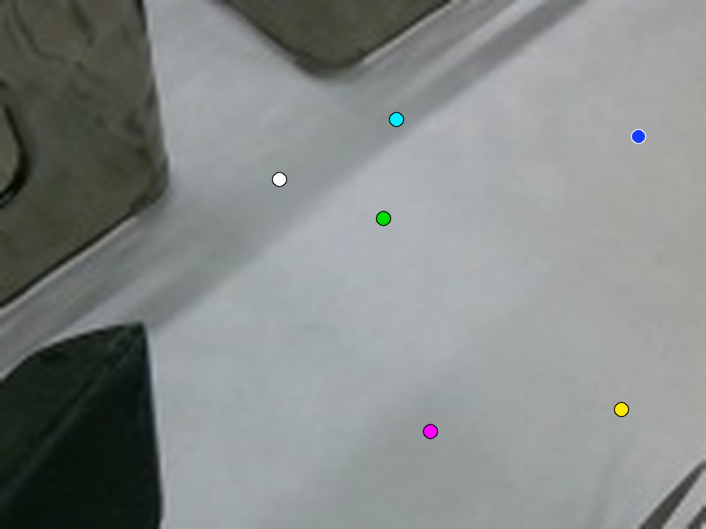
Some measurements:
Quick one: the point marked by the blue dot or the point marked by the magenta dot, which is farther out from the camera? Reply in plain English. Looks like the point marked by the blue dot.
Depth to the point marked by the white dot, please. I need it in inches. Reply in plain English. It's 9.0in away.
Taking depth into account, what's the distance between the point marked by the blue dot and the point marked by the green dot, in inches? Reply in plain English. Close to 2.9in.
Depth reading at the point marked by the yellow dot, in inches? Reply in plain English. The point marked by the yellow dot sits about 7.8in away.
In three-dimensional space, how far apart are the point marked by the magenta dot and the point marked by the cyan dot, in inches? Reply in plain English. It comes to 3.4in.
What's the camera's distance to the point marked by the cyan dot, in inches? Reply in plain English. It's roughly 9.5in from the lens.
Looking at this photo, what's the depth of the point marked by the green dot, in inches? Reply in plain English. Estimated at 8.8in.
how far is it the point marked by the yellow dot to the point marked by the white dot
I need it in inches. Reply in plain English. Roughly 3.8in in a straight line.
